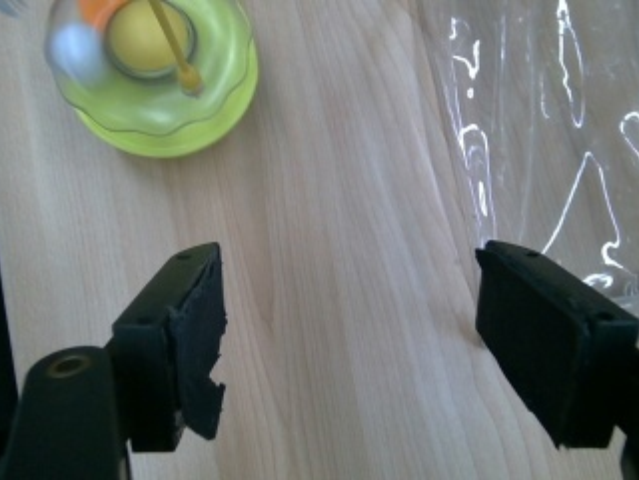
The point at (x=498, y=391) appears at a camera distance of 25 centimeters.
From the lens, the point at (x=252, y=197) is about 24 centimeters away.
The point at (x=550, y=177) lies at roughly 27 centimeters from the camera.
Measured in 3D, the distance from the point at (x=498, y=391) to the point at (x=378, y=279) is 9 centimeters.
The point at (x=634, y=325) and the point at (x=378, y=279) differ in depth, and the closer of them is the point at (x=634, y=325).
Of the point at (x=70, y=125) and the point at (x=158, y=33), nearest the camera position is the point at (x=158, y=33).
